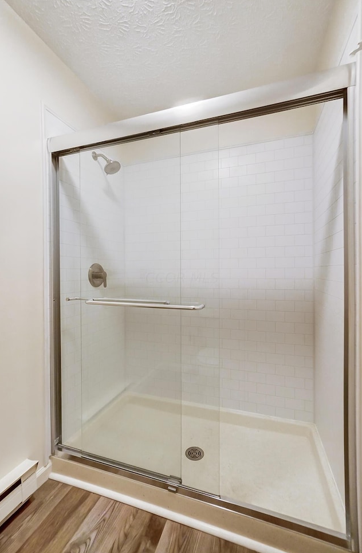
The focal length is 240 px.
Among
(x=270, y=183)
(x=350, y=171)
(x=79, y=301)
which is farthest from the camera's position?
(x=270, y=183)

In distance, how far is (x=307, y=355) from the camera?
1755 millimetres

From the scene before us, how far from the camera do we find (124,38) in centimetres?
134

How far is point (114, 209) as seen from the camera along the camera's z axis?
4.38 ft

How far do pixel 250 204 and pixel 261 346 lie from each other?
3.58 ft

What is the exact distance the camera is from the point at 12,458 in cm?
118

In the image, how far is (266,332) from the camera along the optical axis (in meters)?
1.85

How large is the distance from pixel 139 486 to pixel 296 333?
1344 millimetres

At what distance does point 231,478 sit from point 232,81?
2443mm

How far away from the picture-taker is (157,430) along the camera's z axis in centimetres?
123

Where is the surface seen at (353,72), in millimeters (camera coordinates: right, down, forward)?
(640, -758, 908)

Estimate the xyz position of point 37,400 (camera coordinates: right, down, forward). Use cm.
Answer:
(-79, 68, 134)

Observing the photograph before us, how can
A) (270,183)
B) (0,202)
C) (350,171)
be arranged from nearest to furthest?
(350,171), (0,202), (270,183)

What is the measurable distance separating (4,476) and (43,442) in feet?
0.75

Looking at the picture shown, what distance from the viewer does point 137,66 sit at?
60.4 inches

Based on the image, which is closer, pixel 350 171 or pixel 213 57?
pixel 350 171

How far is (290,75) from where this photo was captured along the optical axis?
1630 mm

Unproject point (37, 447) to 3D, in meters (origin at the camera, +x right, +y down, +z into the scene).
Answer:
(-0.77, 0.92, 1.32)

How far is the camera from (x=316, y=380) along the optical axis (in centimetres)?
166

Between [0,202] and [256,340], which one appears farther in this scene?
[256,340]

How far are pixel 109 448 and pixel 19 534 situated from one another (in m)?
0.44

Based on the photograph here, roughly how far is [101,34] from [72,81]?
0.38m

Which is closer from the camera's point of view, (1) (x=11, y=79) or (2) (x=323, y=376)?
(1) (x=11, y=79)
